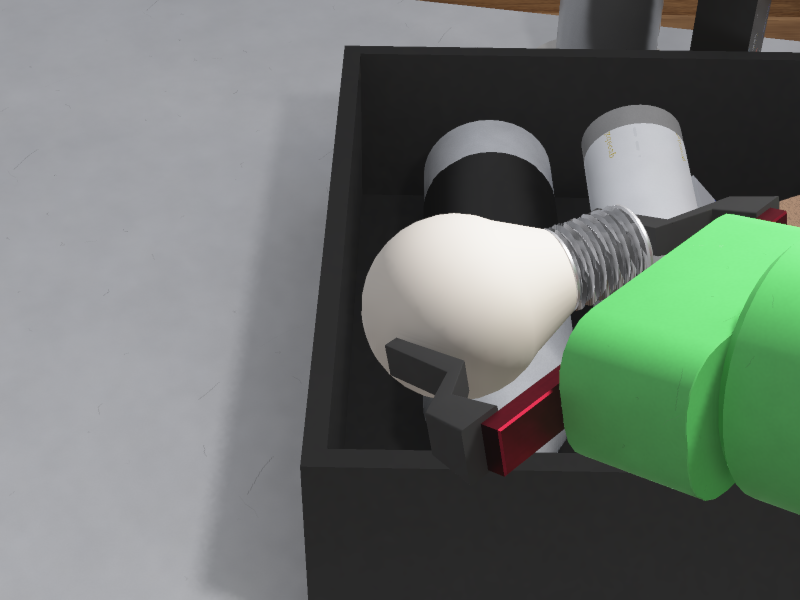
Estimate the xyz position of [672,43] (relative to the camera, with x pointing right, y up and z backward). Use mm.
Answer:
(245, 231, -1144)

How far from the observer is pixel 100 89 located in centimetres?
107.2

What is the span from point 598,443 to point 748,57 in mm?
643

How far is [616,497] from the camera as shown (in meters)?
0.58

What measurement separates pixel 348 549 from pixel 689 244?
33.4cm

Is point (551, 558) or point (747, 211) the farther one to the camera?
point (551, 558)

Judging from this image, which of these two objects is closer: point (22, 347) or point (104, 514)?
point (104, 514)

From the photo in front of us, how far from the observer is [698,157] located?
92.3 centimetres

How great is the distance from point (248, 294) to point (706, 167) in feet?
1.14

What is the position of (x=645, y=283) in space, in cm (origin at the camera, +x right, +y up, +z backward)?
(5.9, 0.4, -30.5)

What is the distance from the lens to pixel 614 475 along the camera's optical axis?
57.4 centimetres

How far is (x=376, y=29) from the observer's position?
116.0cm

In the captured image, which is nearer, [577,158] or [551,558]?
[551,558]

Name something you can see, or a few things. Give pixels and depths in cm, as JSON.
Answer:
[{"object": "bulb", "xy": [496, 286], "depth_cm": 32.9}]

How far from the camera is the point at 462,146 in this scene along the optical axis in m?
0.84

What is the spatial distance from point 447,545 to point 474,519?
0.074 ft

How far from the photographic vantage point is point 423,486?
58.0 centimetres

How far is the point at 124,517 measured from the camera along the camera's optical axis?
706 mm
